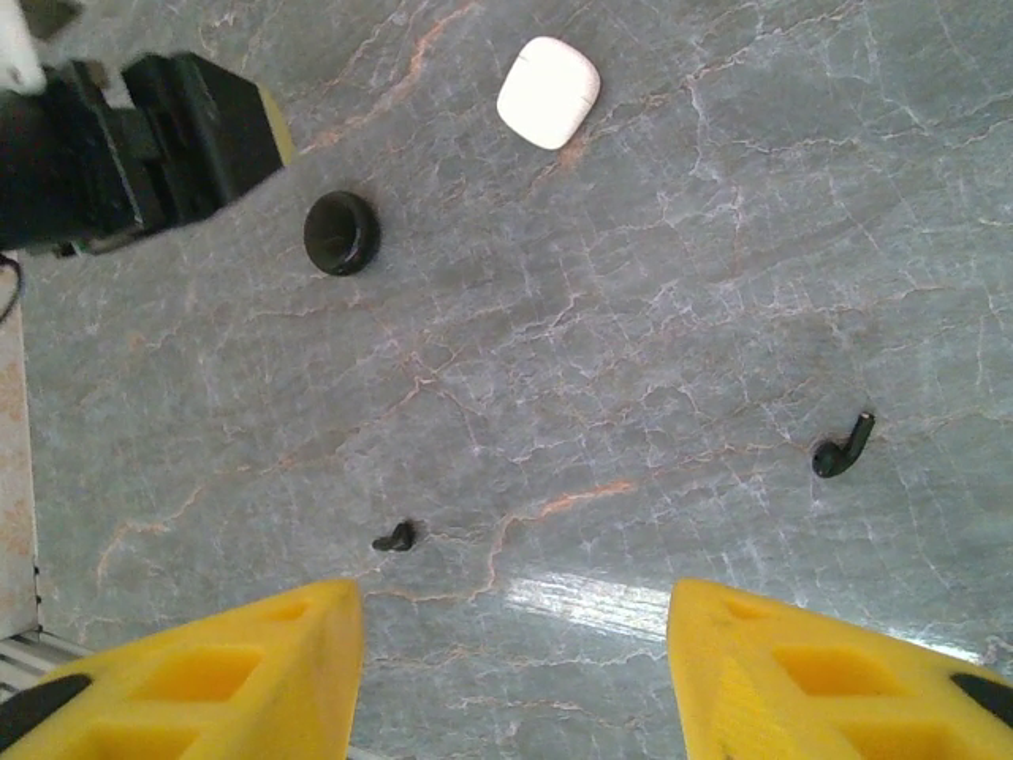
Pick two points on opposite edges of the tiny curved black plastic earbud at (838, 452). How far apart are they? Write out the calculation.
Actual span ~ 2.8 cm
Edge pixels: (813, 471), (871, 429)
Span in the image = sqrt((871 - 813)**2 + (471 - 429)**2) = 72 px
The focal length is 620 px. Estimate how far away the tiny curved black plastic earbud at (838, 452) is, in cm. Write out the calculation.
Distance from the camera = focal length * actual span / span in the image = 620 * 2.8 / 72 = 24.1 cm
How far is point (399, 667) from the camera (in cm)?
38.0
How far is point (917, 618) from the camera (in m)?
0.25
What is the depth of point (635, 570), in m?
0.31
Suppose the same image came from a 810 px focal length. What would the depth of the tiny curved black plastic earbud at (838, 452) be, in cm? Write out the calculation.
Distance from the camera = focal length * actual span / span in the image = 810 * 2.8 / 72 = 31.5 cm
